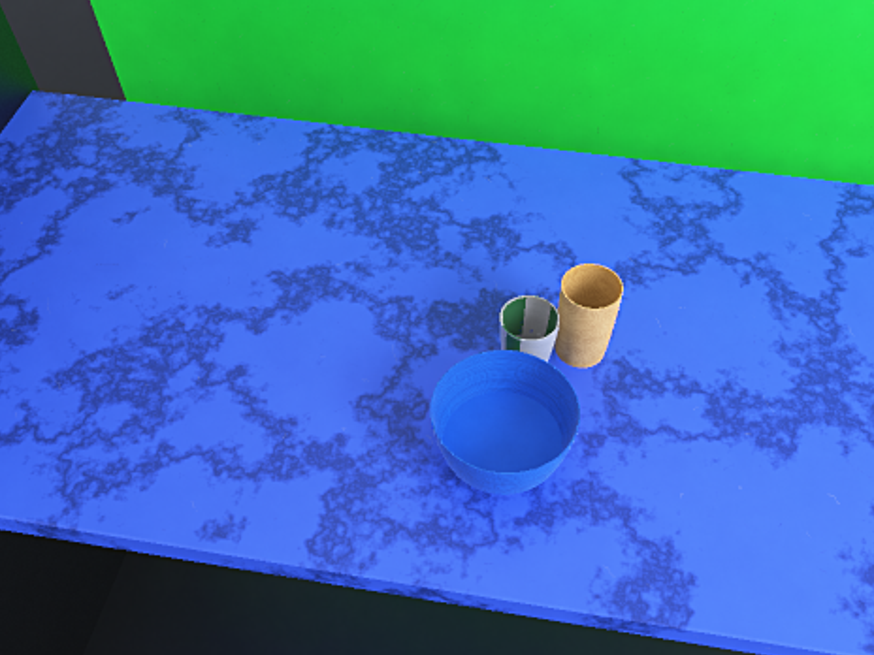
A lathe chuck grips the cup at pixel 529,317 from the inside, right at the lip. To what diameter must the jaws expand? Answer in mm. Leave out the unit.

52

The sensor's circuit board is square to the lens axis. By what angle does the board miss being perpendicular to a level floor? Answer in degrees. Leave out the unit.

50

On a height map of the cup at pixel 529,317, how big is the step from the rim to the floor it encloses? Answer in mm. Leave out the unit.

60

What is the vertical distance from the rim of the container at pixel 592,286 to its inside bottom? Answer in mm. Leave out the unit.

86

